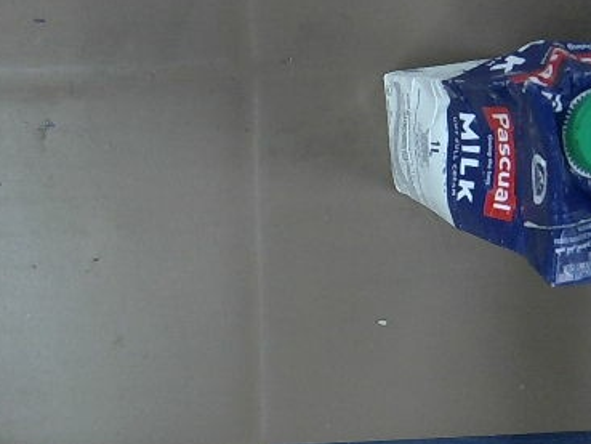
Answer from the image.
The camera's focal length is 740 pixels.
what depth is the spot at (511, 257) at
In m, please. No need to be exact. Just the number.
0.47
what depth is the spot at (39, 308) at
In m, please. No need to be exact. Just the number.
0.44
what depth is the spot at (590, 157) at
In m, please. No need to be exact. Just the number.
0.26
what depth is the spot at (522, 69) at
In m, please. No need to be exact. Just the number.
0.30
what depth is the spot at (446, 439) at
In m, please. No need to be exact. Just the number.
0.49
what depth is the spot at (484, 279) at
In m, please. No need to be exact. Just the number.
0.47
